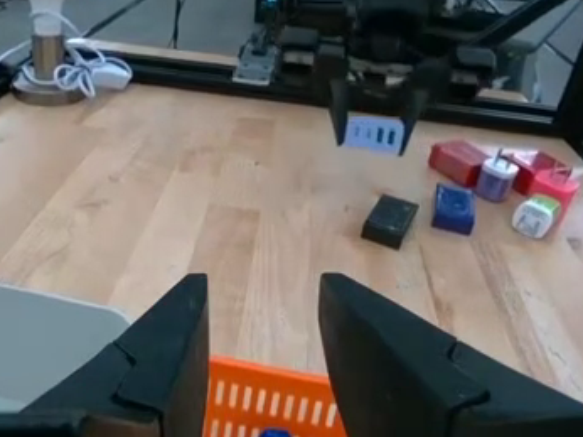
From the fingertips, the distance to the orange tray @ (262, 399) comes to 18.4cm.
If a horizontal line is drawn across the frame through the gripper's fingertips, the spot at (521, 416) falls below it.
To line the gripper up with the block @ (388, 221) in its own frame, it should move 14.1cm to the right and 12.6cm down.
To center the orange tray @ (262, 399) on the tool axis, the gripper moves 1.5cm to the right and 13.3cm down.
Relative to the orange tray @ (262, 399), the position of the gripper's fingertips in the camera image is higher.
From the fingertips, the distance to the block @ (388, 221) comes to 38.9cm.
